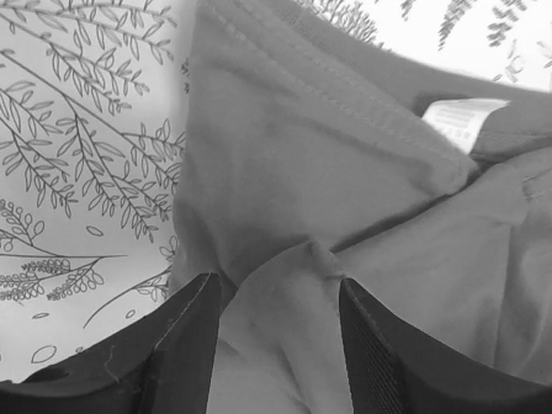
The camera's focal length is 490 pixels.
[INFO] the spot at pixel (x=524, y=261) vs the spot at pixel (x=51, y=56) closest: The spot at pixel (x=51, y=56)
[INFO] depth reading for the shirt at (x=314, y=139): 6.0 inches
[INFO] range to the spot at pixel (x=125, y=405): 2.5 inches
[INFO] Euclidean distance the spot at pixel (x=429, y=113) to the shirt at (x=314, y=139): 1.8 inches
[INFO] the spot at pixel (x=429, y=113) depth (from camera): 6.7 inches
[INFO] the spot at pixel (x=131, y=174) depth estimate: 6.4 inches
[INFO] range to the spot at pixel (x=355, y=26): 6.6 inches
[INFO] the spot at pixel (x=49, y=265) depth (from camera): 6.4 inches
